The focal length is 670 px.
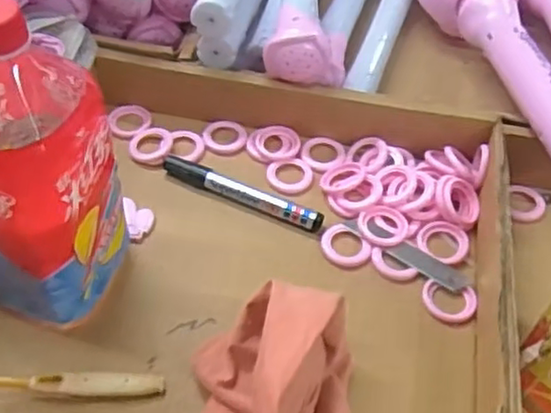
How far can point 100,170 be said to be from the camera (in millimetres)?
400

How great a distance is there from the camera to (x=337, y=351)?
428 millimetres

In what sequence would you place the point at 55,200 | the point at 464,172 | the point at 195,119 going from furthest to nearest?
the point at 195,119 → the point at 464,172 → the point at 55,200

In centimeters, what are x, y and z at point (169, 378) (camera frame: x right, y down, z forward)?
(-6.8, 11.0, 43.4)

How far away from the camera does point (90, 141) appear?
376 mm

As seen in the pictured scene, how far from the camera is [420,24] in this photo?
682mm

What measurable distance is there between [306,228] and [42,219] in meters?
0.21

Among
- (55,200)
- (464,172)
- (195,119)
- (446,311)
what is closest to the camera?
(55,200)

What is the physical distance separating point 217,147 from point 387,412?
253 millimetres

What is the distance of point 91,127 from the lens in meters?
0.38

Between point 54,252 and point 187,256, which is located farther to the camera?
point 187,256

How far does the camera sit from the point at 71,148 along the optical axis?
359 millimetres

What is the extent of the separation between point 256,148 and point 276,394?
0.869ft

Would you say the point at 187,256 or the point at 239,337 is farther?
the point at 187,256

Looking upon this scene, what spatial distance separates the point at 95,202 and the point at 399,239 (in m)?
0.23

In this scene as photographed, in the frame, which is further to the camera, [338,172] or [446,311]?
[338,172]

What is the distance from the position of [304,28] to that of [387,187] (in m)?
0.14

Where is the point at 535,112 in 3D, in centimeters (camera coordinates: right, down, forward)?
(19.7, -7.2, 51.1)

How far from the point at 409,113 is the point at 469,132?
1.98 inches

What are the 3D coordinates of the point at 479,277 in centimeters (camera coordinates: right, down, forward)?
(14.5, 5.0, 48.5)

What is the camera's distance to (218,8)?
520 mm

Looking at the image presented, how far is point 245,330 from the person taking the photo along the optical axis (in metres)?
0.42

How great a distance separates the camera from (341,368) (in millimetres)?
429
